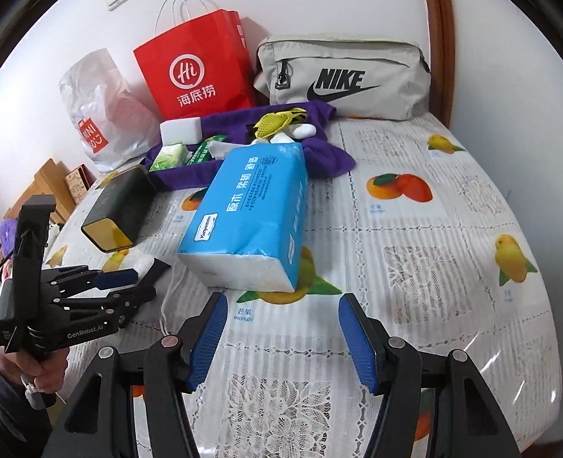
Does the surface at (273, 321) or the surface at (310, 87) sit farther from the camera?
The surface at (310, 87).
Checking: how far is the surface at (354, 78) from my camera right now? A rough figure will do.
342 mm.
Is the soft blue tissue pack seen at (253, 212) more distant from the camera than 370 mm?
No.
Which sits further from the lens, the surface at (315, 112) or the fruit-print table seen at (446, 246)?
The surface at (315, 112).
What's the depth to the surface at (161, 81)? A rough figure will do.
395 mm.
